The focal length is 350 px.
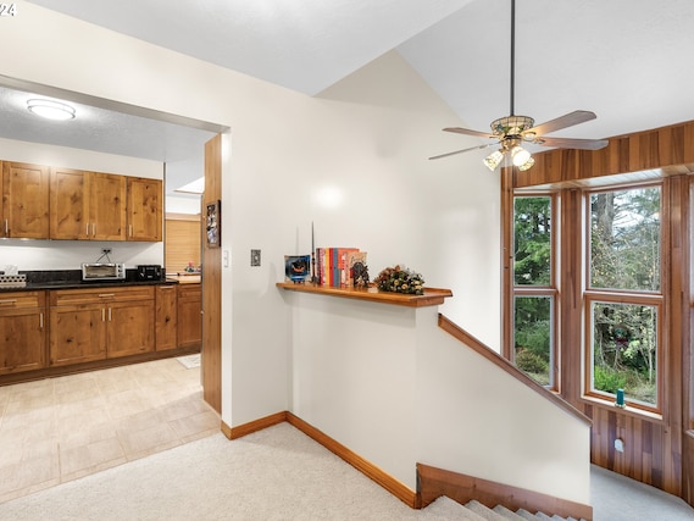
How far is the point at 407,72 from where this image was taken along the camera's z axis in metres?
4.02

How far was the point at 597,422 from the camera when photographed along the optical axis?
4164 mm

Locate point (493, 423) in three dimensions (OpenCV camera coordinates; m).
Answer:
(0.91, 1.01, 2.17)

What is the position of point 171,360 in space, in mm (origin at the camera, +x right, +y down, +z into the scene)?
(-2222, 1266, 4509)

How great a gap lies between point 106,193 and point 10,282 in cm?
139

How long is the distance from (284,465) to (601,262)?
436cm

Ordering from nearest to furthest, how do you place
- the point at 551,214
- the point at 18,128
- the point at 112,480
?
the point at 112,480 → the point at 18,128 → the point at 551,214

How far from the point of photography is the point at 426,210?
4.16m

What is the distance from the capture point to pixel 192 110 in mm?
2372

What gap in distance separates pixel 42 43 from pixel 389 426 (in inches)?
110

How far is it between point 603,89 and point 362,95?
88.1 inches

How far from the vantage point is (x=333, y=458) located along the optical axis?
2.30 meters

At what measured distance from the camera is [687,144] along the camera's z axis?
3269 millimetres

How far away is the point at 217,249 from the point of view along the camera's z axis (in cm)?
283

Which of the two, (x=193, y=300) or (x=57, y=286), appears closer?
(x=57, y=286)

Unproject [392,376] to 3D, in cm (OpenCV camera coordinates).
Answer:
(25, 65, 198)

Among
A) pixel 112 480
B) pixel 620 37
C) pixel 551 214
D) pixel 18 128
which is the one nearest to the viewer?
pixel 112 480

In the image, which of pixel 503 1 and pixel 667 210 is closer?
pixel 503 1

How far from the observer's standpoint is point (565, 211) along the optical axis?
4.54 metres

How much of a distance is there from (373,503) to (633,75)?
390cm

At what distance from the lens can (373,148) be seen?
361 centimetres

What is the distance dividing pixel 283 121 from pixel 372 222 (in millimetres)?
1329

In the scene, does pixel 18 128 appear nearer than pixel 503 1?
No
